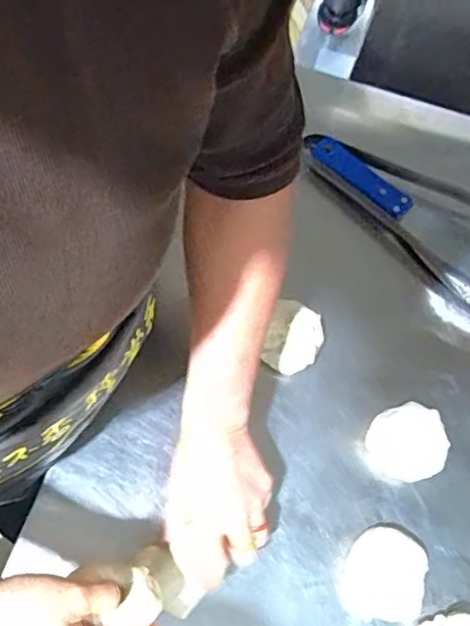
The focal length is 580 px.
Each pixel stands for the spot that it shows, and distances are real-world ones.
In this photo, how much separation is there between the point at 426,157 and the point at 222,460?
63.0cm

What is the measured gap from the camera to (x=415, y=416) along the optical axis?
1.812 feet

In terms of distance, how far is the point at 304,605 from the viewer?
505mm

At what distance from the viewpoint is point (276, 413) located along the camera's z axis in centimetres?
56.8

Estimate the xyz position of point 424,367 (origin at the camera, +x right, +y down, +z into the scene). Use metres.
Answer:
(0.190, 0.060, 0.608)

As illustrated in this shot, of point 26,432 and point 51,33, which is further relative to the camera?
point 26,432

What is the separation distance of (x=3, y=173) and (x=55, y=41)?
43 mm

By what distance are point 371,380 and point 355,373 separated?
0.055 feet

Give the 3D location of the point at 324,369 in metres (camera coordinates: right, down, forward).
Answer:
(0.087, 0.060, 0.586)

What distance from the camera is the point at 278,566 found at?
1.697ft

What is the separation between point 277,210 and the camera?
41.2 centimetres

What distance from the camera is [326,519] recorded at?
539 mm

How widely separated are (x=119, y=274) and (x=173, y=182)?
1.81 inches

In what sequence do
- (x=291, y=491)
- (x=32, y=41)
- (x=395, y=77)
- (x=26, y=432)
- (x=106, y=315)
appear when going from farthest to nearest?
(x=395, y=77)
(x=291, y=491)
(x=26, y=432)
(x=106, y=315)
(x=32, y=41)

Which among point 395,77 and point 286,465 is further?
point 395,77

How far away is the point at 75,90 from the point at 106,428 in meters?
0.401

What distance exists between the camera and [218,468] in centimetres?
46.6

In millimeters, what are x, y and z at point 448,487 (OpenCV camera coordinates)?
(205, 172, 567)

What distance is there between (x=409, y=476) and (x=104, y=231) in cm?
43.0

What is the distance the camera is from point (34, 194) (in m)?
0.204

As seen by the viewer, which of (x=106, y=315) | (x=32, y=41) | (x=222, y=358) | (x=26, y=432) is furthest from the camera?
(x=222, y=358)

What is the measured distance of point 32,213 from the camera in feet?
0.682

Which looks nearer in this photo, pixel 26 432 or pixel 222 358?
pixel 26 432
